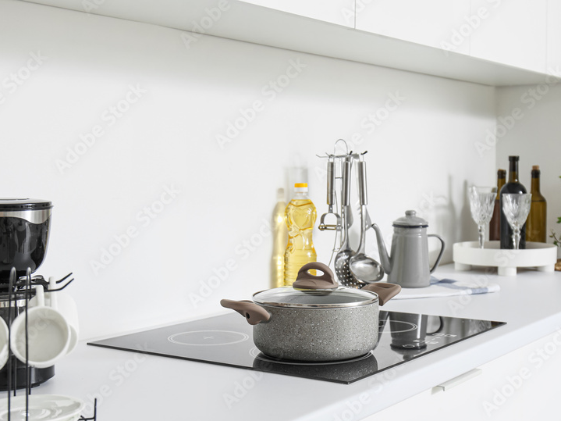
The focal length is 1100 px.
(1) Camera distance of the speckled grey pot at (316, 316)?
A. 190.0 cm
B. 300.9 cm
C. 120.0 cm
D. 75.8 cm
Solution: A
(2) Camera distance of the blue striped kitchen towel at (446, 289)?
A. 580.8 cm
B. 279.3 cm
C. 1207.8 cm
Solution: B
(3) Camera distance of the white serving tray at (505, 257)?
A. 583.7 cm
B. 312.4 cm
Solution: B
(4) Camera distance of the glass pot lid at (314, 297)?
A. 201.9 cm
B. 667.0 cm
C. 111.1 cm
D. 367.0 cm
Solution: A
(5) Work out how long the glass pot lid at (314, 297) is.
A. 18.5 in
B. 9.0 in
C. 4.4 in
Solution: B
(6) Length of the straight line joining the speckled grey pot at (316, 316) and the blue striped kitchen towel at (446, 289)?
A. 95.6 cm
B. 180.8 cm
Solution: A
